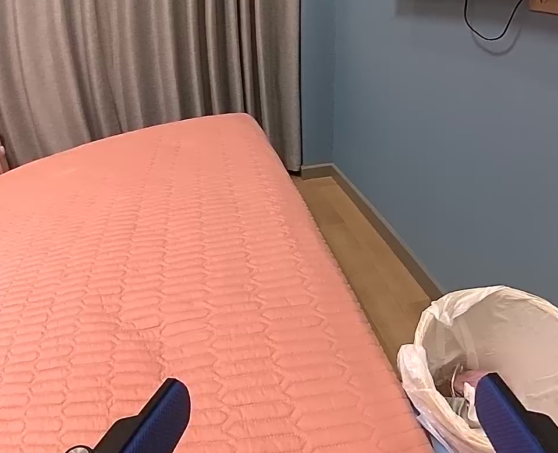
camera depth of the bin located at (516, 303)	0.399 metres
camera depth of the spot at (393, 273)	1.235 metres
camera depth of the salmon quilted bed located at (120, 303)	0.461 metres
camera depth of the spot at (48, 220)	0.710 metres
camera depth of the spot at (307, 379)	0.340 metres
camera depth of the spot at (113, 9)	1.312 metres
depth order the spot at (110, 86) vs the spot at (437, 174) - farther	the spot at (110, 86)
